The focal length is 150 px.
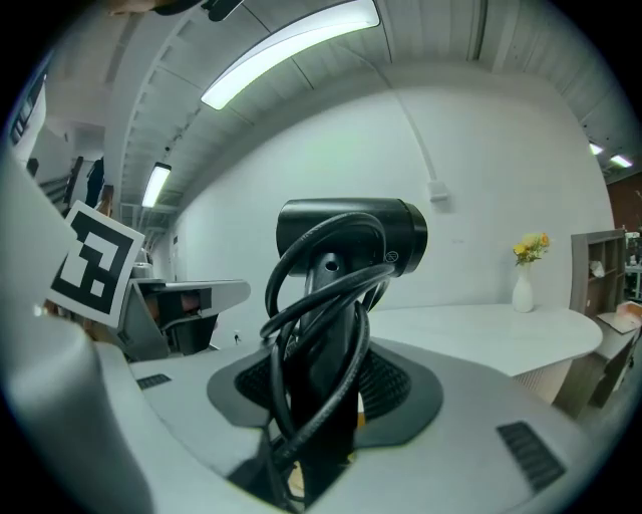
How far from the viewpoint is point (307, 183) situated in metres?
0.95

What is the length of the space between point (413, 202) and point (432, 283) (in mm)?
420

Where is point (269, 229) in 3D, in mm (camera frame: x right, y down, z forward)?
(-411, -236, 1105)

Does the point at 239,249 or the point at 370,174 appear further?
the point at 239,249

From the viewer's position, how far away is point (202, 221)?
1.65 m

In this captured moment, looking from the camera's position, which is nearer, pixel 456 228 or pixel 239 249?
pixel 456 228

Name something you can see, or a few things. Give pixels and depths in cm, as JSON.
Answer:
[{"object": "hair dryer", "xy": [352, 236], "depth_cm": 10.5}]

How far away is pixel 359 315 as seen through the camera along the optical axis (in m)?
0.10

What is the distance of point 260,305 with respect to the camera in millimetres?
1178

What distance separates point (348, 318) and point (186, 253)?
292.6 centimetres

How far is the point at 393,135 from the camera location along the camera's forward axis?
2.282 ft

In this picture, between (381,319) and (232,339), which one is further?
(232,339)

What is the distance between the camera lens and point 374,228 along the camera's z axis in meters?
0.10

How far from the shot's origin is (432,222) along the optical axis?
644mm

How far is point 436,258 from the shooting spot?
0.64 metres

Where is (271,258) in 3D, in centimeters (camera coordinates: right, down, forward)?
(-39.1, -1.4, 110.3)

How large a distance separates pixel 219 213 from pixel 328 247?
1832mm

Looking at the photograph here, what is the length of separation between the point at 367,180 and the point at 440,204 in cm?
41.1
